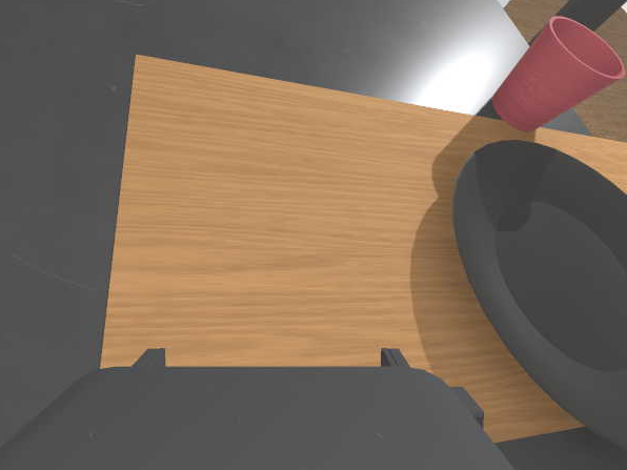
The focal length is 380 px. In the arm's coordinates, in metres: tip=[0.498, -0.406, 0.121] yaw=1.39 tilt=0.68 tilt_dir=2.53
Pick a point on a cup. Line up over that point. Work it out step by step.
Cup: at (555, 75)
Spot straight below the gripper: (253, 375)
Error right in the image ≈ 0.235 m
Error up in the image ≈ 0.239 m
Image right, in the arm's axes = (cos(yaw), sin(yaw)) = (cos(1.39), sin(1.39)) = (0.180, 0.984)
Image up, in the arm's axes = (-sin(yaw), cos(yaw)) = (-0.984, 0.180)
Move = error right * image right + error up * image up = 0.235 * (0.180, 0.984) + 0.239 * (-0.984, 0.180) = (-0.193, 0.274) m
New position = tip + move = (0.498, -0.406) + (-0.193, 0.274) = (0.305, -0.132) m
Distance to move = sqrt((-0.193)^2 + 0.274^2) = 0.335 m
Already lined up (within 0.02 m)? 0.335 >= 0.02, so no
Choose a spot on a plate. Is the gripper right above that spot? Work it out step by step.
Plate: at (550, 272)
Spot straight below the gripper: (253, 375)
Error right in the image ≈ 0.223 m
Error up in the image ≈ 0.080 m
Image right, in the arm's axes = (cos(yaw), sin(yaw)) = (cos(1.39), sin(1.39)) = (0.180, 0.984)
Image up, in the arm's axes = (-sin(yaw), cos(yaw)) = (-0.984, 0.180)
Move = error right * image right + error up * image up = 0.223 * (0.180, 0.984) + 0.080 * (-0.984, 0.180) = (-0.039, 0.234) m
New position = tip + move = (0.498, -0.406) + (-0.039, 0.234) = (0.459, -0.172) m
Distance to move = sqrt((-0.039)^2 + 0.234^2) = 0.237 m
Lined up (within 0.02 m)? 0.237 >= 0.02, so no
